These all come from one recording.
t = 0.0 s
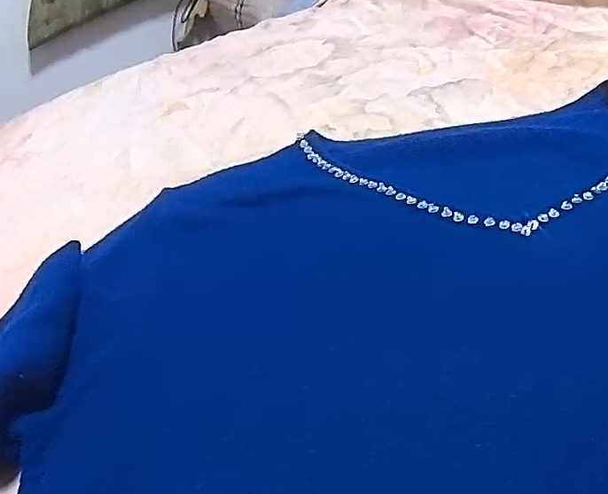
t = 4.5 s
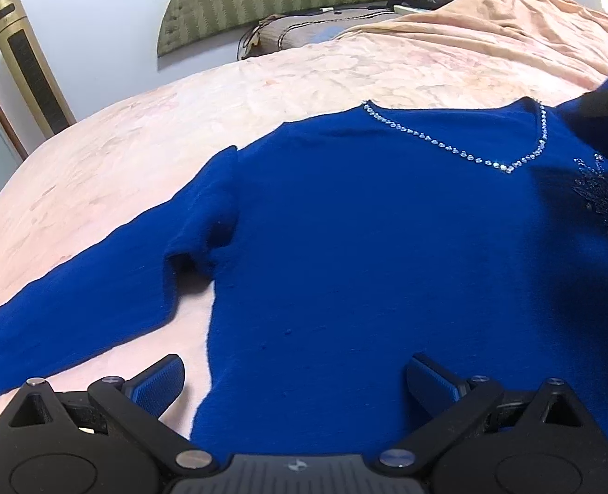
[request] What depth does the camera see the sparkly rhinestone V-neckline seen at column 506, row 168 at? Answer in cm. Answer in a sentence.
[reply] Along the camera's viewing axis, the sparkly rhinestone V-neckline seen at column 506, row 168 is 23.7 centimeters out.
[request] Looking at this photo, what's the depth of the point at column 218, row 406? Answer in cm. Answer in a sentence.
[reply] The point at column 218, row 406 appears at a camera distance of 14.6 centimeters.
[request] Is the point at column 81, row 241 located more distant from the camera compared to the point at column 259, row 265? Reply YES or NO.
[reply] YES
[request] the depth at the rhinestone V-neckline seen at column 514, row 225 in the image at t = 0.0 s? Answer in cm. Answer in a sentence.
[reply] In camera coordinates, the rhinestone V-neckline seen at column 514, row 225 in the image at t = 0.0 s has a depth of 28.5 centimeters.
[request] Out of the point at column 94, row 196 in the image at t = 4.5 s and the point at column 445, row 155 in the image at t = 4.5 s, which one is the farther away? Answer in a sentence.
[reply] Of the point at column 94, row 196 in the image at t = 4.5 s and the point at column 445, row 155 in the image at t = 4.5 s, the one farther from the camera is the point at column 94, row 196 in the image at t = 4.5 s.
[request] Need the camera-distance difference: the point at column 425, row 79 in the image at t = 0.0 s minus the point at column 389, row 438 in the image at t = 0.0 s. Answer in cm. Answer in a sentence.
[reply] Taking the point at column 389, row 438 in the image at t = 0.0 s as the reference, the point at column 425, row 79 in the image at t = 0.0 s is farther away by 24.6 centimeters.
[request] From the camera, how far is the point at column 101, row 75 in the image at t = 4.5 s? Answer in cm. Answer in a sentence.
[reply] The point at column 101, row 75 in the image at t = 4.5 s sits 109.8 centimeters from the camera.
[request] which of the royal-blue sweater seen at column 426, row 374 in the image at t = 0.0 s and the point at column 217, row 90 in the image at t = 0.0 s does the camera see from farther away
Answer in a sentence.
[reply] Comparing the royal-blue sweater seen at column 426, row 374 in the image at t = 0.0 s with the point at column 217, row 90 in the image at t = 0.0 s, the object at greater depth is the point at column 217, row 90 in the image at t = 0.0 s.
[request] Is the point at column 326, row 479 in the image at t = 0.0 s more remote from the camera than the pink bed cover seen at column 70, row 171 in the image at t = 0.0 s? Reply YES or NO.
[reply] NO
